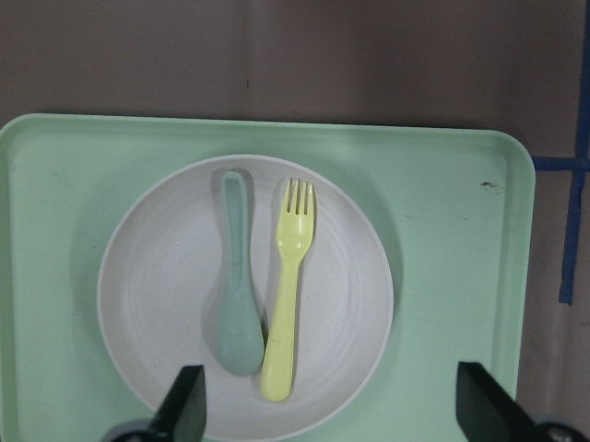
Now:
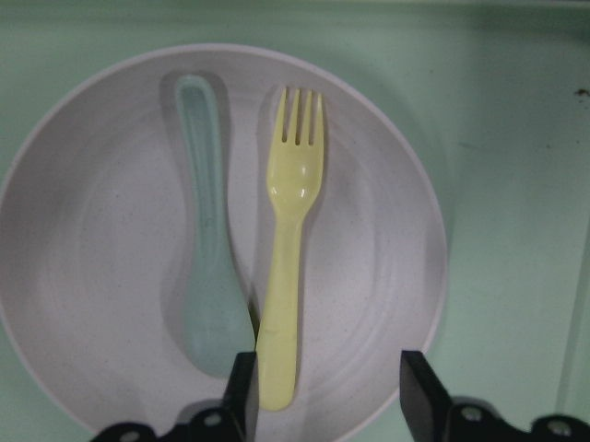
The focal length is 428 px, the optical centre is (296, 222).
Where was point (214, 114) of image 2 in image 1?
[244, 194]
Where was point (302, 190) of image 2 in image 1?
[299, 243]
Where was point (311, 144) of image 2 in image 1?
[305, 213]
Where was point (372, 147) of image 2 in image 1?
[345, 217]
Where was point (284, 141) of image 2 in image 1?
[288, 211]
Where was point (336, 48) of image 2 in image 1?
[322, 154]
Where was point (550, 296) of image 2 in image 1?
[474, 323]
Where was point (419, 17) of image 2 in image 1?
[376, 136]
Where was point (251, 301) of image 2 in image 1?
[262, 319]
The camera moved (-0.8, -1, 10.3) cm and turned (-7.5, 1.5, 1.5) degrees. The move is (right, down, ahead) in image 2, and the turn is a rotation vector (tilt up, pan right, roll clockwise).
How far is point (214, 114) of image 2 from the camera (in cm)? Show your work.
In image 1: (244, 194)
Lens distortion: small
With the camera's turn undone = (244, 194) rotated by (7.5, -1.5, -1.5) degrees = (230, 138)
Parallax in y = 138 - 114 = 24 px
Pixels from centre = 138 - 222 = -84 px
Depth = (focal length * move down - pixels from centre * move ahead) / parallax = (428 * (-1) - (-84) * 10.3) / 24 = (-428 - (-865.2)) / 24 = 437.2 / 24 = 18.2 cm
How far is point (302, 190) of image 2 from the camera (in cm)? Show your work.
In image 1: (299, 243)
Lens distortion: small
With the camera's turn undone = (299, 243) rotated by (7.5, -1.5, -1.5) degrees = (288, 187)
Parallax in x = 288 - 302 = -14 px
Pixels from centre = 288 - 296 = -8 px
Depth = (focal length * move right - pixels from centre * move ahead) / parallax = (428 * (-0.8) - (-8) * 10.3) / (-14) = (-342.4 - (-82.4)) / (-14) = -260 / (-14) = 18.6 cm
